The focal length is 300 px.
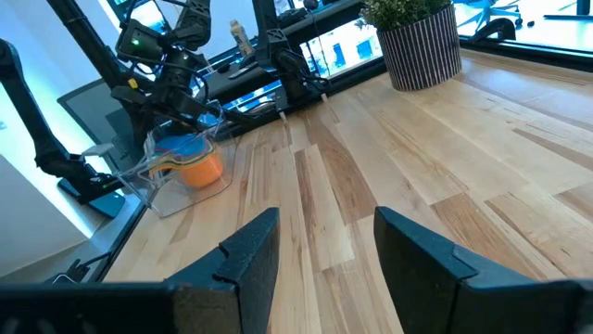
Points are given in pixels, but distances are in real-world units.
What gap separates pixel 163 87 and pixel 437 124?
1.542 feet

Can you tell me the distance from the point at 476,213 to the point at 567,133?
14.7 cm

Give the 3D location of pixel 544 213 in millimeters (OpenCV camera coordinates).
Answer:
(202, 38, 248)

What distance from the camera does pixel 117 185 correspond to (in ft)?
2.64

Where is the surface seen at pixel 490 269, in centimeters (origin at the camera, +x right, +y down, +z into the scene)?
(3.9, 2.1, 6.3)

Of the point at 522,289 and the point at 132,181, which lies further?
the point at 132,181

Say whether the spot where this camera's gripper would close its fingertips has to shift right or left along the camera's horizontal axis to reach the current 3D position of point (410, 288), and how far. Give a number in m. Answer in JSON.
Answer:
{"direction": "right", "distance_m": 0.018}

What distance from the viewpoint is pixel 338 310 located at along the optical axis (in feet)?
0.82

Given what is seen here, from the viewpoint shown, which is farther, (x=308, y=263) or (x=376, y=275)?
(x=308, y=263)

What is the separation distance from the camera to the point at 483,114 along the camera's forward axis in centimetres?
40.3

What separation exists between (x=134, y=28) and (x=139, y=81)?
0.292 feet

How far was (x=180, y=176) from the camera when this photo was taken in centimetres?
50.6

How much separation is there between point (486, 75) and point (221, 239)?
49.1 centimetres

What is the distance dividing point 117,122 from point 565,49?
219.0cm

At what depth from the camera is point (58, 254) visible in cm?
263.8

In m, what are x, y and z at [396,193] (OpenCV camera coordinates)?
(0.107, 0.028, 0.343)

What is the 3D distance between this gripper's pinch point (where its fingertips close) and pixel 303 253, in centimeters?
22.6

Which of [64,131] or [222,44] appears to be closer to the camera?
[64,131]

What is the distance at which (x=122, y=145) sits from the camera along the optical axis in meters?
1.88

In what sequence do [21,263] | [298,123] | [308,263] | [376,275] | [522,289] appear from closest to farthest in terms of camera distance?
[522,289]
[376,275]
[308,263]
[298,123]
[21,263]

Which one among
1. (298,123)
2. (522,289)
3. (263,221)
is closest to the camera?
(522,289)

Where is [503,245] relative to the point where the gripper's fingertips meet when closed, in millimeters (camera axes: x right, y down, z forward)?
(151, 43, 131)

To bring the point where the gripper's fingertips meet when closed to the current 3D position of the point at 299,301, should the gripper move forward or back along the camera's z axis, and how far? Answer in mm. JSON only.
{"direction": "forward", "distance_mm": 165}

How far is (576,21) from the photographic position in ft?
8.06

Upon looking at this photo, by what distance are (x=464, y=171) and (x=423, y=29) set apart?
280 mm

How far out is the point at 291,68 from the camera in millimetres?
686

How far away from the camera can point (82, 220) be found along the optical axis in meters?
2.59
